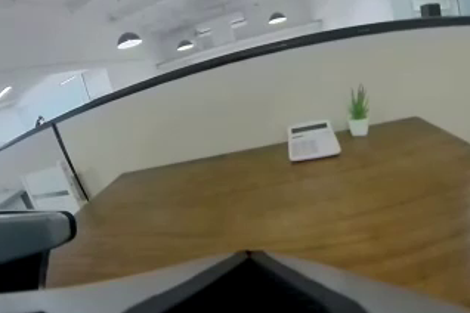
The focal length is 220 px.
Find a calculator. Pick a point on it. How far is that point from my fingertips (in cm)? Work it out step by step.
Where the fingertips would meet: pixel (239, 245), depth ≈ 10.7 cm
Calculator: pixel (312, 142), depth ≈ 54.4 cm
Ahead = object depth - fingertip depth = 54.4 - 10.7 = 43.7 cm
Right of the fingertips ≈ 15.4 cm
Down from the fingertips ≈ -4.9 cm
Total distance = √(ahead² + right² + down²) = √(43.7² + 15.4² + (-4.9)²) = 46.6 cm
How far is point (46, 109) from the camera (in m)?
4.295
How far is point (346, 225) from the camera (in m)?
0.289
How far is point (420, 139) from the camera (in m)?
0.450
